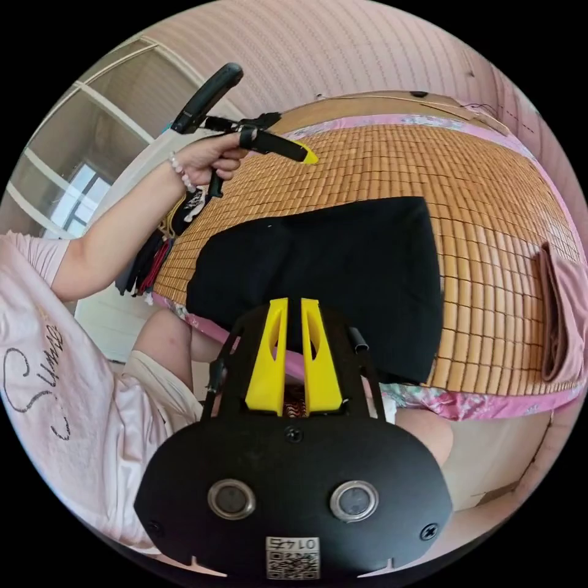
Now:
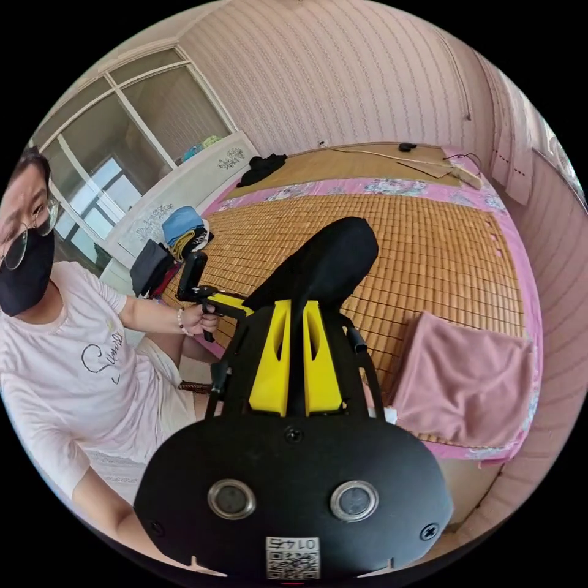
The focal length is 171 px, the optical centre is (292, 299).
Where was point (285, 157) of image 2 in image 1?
[278, 114]
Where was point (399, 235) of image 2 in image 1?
[474, 162]
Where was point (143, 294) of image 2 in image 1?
[129, 289]
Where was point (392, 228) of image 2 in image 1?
[462, 155]
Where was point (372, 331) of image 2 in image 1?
[513, 271]
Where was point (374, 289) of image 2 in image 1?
[490, 217]
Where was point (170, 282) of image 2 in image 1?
[162, 265]
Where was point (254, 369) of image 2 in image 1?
on the gripper
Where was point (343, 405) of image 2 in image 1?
on the gripper
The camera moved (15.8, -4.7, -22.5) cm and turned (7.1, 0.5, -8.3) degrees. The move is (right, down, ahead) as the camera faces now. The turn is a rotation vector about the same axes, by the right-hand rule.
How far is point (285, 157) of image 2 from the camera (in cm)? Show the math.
In image 1: (278, 114)
Lens distortion: too large to triangulate
Depth ≈ 129.2 cm
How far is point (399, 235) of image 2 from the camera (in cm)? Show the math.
In image 1: (474, 162)
Lens distortion: too large to triangulate
Depth ≈ 43.7 cm
